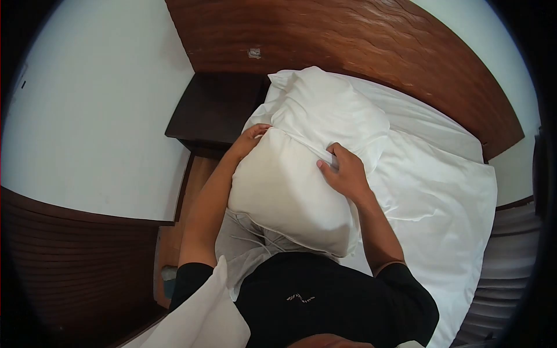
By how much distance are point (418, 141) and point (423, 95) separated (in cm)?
44.5

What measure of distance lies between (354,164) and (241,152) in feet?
0.905

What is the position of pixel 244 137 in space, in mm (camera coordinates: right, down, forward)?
(-82, -104, 478)

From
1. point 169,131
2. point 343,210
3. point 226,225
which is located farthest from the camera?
point 169,131

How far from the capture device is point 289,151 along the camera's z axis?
40.3cm

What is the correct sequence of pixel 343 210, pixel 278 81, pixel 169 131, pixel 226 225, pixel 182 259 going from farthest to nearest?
pixel 169 131 → pixel 278 81 → pixel 226 225 → pixel 343 210 → pixel 182 259

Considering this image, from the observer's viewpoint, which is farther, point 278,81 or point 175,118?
point 175,118

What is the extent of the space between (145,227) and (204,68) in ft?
4.179

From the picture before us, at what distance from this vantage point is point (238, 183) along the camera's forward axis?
42.1 centimetres

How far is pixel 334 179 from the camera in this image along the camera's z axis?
14.33 inches

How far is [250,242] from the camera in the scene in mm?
563

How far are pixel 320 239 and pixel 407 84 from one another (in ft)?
3.261

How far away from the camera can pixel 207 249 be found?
34.9 cm

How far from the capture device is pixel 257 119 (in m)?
0.703

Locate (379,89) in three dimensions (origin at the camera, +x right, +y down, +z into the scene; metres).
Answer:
(0.526, -0.426, 0.699)

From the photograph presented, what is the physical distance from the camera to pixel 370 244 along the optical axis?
0.354 meters

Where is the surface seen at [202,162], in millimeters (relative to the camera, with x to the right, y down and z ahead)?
(-573, -98, 1338)

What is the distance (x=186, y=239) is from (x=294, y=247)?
0.318 meters

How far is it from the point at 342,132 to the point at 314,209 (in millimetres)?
201

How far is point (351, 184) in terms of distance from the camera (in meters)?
0.347

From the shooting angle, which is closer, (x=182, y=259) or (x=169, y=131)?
(x=182, y=259)

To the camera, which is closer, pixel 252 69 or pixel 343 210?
pixel 343 210

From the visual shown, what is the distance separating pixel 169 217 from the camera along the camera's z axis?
3.252 feet
